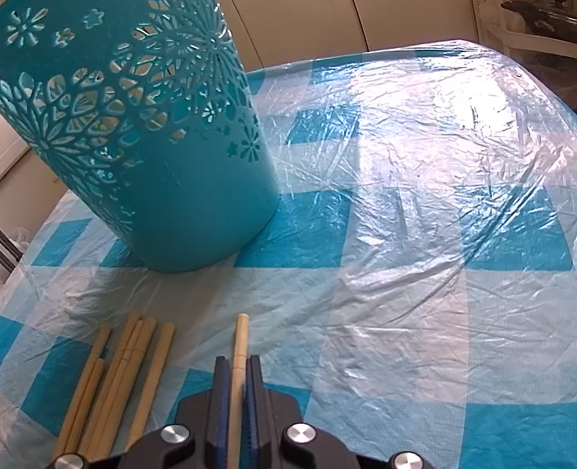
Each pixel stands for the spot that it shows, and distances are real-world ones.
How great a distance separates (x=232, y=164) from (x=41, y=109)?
0.289ft

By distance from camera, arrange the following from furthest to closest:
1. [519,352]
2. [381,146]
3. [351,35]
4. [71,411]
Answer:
[351,35], [381,146], [71,411], [519,352]

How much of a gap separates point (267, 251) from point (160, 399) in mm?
87

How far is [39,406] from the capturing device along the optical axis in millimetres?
134

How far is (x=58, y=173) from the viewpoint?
133 mm

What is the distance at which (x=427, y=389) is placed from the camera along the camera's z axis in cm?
10.0

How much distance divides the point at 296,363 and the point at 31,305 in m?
0.22

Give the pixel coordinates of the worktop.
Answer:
(433, 247)

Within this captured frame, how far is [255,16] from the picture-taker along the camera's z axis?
0.96 m

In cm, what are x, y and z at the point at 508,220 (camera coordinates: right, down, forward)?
(10.6, -1.1, 13.8)

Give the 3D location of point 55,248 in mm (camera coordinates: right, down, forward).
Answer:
(-207, 6, 253)

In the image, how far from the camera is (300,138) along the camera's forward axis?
24.2 centimetres

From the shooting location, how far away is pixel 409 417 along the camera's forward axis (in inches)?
3.73

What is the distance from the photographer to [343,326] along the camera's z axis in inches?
5.04

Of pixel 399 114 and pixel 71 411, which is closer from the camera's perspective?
pixel 71 411

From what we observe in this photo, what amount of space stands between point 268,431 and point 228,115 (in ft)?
0.41

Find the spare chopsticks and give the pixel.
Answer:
(118, 380)

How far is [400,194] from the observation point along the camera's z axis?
172mm

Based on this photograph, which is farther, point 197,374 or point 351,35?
point 351,35

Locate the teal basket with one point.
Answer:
[140,136]
